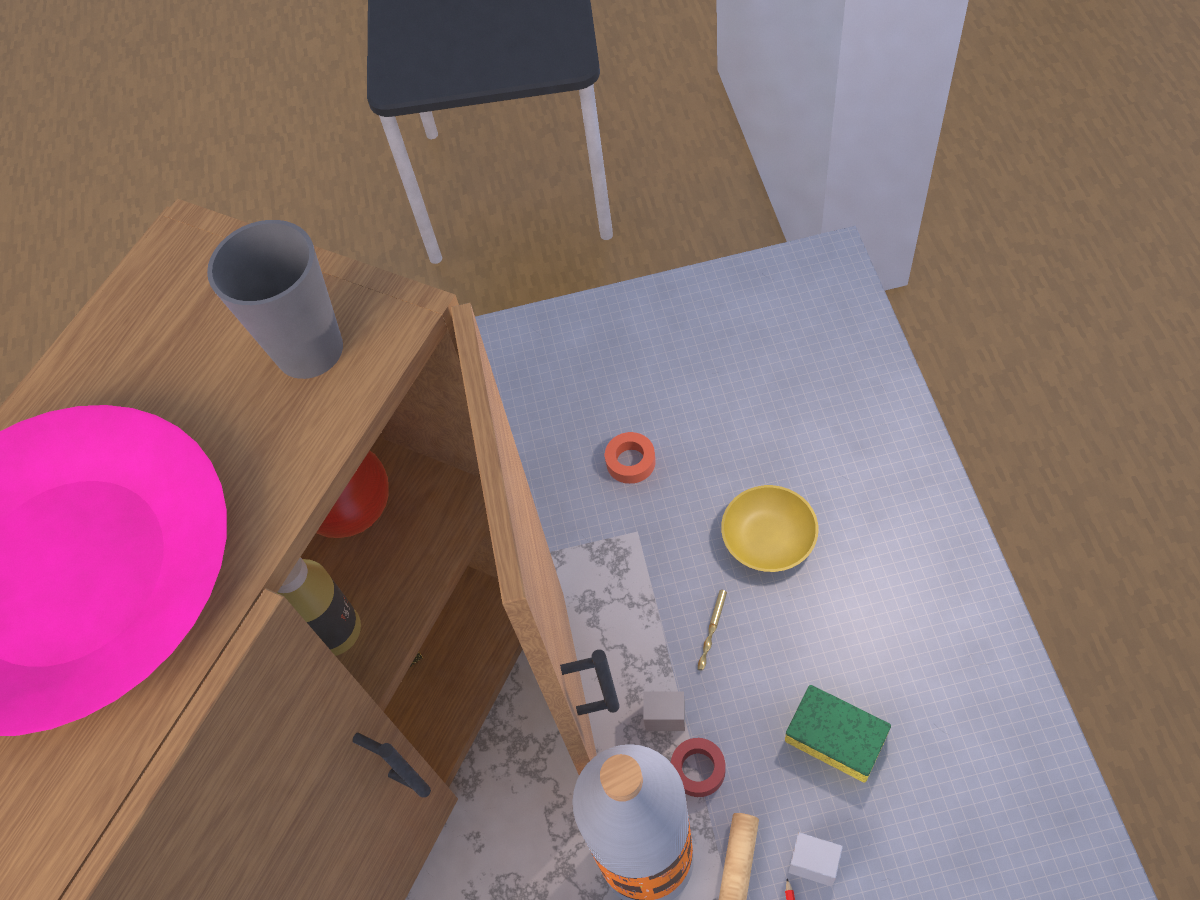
Operator: For this image, determine the depth of the block seen at x=815, y=859. I need it in millimeters.
Robot: 1035 millimetres.
Operator: Can you tell how far the spot at x=673, y=410 is from the camera? I need it in millimeters.
Robot: 1337 millimetres.
Operator: Which sits in front relative to the camera, the cup seen at x=286, y=316 or the spot at x=1015, y=542?
Robot: The cup seen at x=286, y=316.
Operator: How far off is the spot at x=771, y=514 from whoever took this picture? I need it in millimeters.
Robot: 1254 millimetres.
